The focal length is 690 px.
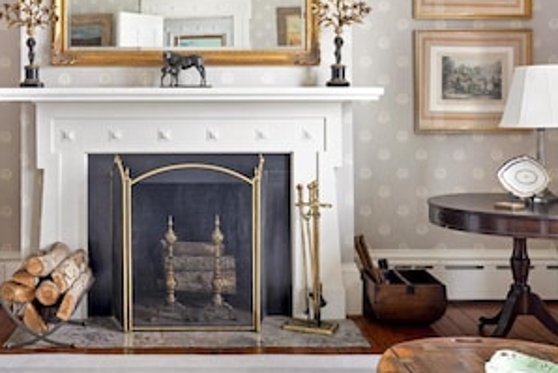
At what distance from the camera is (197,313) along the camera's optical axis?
391 centimetres

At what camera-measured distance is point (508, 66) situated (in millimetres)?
4442

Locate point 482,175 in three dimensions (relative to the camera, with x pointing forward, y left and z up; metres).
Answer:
(4.55, -1.27, 0.09)

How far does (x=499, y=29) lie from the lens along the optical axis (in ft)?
14.5

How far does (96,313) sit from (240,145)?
1.25 meters

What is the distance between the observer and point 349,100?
392 centimetres

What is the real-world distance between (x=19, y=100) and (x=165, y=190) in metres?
0.95

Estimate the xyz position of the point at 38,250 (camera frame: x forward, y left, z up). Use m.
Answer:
(3.88, 1.37, -0.36)

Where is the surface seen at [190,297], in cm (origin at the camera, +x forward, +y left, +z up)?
(395, 51, -61)

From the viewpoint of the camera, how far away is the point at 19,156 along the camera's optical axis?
4.22 m

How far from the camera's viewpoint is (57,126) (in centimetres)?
382

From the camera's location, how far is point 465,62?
442 cm

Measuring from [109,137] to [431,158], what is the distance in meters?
2.02

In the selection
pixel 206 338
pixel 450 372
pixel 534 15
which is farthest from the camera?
pixel 534 15

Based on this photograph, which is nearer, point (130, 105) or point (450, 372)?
point (450, 372)

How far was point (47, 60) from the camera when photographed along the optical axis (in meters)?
3.84

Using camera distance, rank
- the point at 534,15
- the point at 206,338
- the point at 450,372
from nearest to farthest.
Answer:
the point at 450,372 → the point at 206,338 → the point at 534,15

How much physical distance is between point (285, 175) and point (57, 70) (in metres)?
1.45

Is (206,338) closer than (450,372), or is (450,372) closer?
(450,372)

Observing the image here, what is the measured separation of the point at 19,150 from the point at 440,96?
105 inches

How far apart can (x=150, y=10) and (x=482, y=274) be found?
2628mm

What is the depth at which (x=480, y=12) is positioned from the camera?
4.38 meters

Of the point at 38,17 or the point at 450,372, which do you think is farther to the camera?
the point at 38,17
